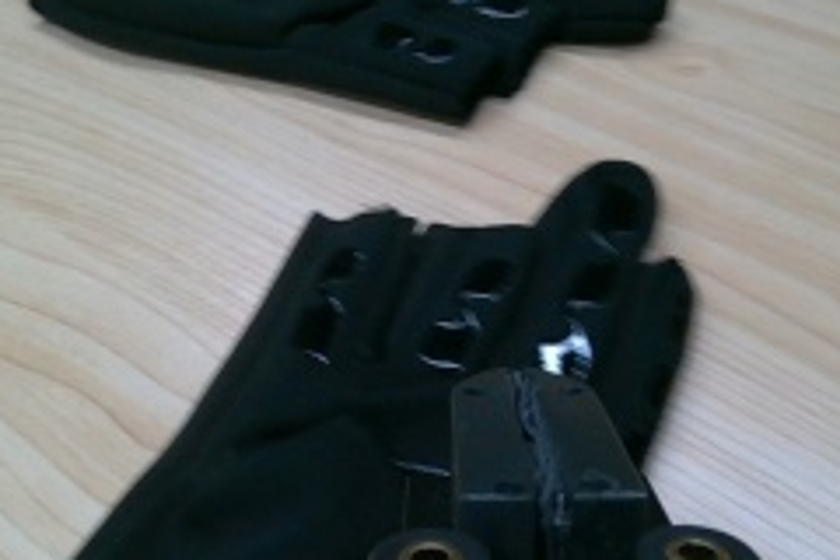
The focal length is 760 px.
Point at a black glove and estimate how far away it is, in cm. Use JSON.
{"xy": [418, 36], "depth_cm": 23.3}
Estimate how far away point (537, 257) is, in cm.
18.0
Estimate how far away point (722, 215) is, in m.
0.202
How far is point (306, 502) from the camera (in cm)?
14.8
